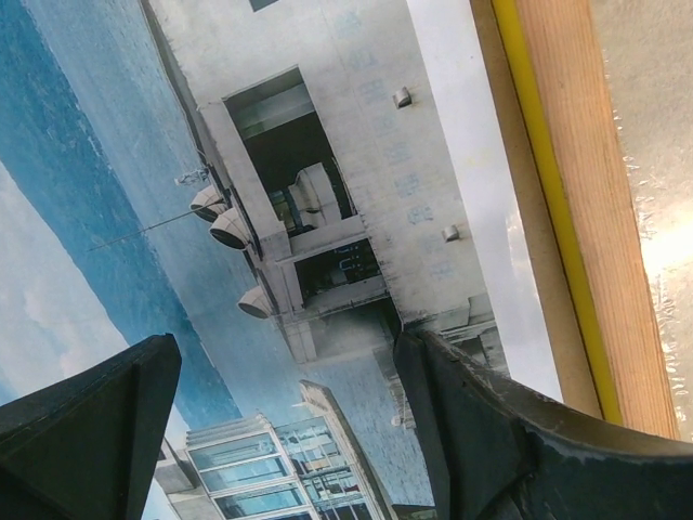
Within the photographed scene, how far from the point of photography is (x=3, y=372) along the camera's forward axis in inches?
6.48

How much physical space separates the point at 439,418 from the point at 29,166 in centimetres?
14.2

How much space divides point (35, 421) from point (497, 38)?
0.431 feet

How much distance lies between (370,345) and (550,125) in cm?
8.3

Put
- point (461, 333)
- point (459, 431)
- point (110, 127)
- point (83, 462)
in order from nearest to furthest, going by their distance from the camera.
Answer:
1. point (83, 462)
2. point (459, 431)
3. point (110, 127)
4. point (461, 333)

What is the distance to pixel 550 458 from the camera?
0.067 m

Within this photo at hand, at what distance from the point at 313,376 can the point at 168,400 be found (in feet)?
0.159

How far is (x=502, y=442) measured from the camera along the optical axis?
0.275 ft

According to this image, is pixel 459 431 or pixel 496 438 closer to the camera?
pixel 496 438

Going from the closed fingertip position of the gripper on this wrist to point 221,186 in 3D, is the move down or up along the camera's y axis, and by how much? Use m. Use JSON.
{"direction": "up", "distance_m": 0.048}

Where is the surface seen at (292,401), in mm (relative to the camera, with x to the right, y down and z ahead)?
(-19, 50, 164)

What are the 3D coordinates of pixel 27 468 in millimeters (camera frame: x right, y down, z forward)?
(-50, 33, 69)

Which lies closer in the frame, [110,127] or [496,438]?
[496,438]

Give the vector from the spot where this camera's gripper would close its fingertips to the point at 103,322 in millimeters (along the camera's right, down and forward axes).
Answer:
(-67, -5, 8)

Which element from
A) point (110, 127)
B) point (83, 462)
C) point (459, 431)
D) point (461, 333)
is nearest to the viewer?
point (83, 462)

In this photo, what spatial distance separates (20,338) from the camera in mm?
159

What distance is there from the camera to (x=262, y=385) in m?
0.162

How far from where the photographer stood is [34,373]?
0.539 ft

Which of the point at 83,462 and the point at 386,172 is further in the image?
the point at 386,172

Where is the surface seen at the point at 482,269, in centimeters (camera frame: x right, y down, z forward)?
(4.1, 0.3, 14.3)

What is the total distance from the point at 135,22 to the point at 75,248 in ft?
0.236

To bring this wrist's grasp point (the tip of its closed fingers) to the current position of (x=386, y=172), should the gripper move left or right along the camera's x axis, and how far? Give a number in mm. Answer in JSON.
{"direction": "right", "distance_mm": 28}

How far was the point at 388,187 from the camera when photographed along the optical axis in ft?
0.442

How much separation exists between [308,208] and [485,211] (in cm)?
5.1

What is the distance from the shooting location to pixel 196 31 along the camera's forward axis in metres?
0.121

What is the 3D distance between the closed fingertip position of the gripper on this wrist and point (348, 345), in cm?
1.9

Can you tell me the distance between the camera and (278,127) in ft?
0.425
